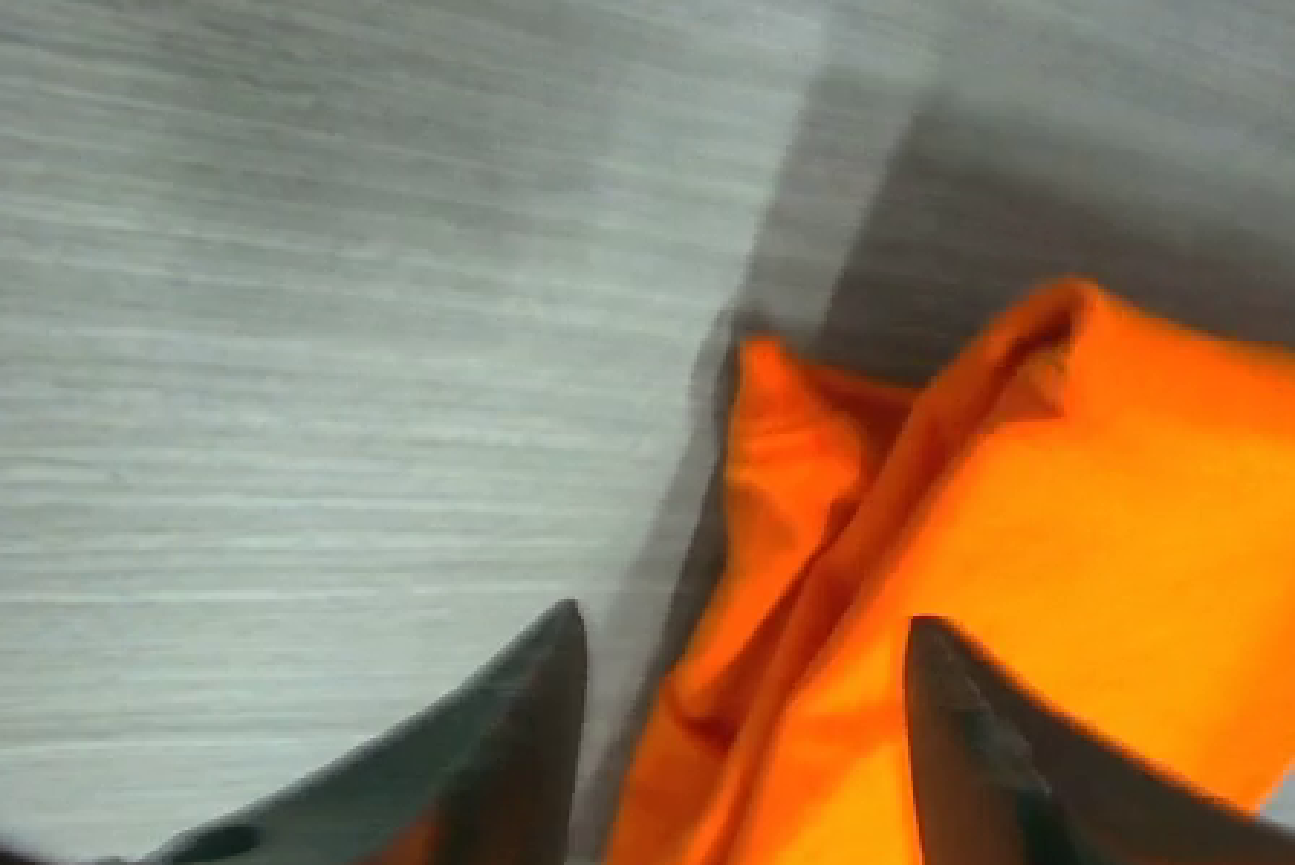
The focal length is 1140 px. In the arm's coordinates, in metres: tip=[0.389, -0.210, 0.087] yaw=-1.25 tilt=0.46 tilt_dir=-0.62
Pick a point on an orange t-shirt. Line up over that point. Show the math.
Orange t-shirt: at (1123, 539)
Going straight down, the gripper lands at: (608, 377)
Error right in the picture ≈ 0.075 m
Error up in the picture ≈ -0.019 m
Picture right, in the arm's axes = (cos(yaw), sin(yaw)) = (cos(-1.25), sin(-1.25)) = (0.315, -0.949)
Picture up, in the arm's axes = (-sin(yaw), cos(yaw)) = (0.949, 0.315)
Move = error right * picture right + error up * picture up = 0.075 * (0.315, -0.949) + (-0.019) * (0.949, 0.315) = (0.006, -0.077) m
New position = tip + move = (0.389, -0.210) + (0.006, -0.077) = (0.395, -0.287) m
Length of the move = sqrt(0.006^2 + (-0.077)^2) = 0.077 m
Lined up before moving (within 0.02 m)? 0.077 >= 0.02, so no
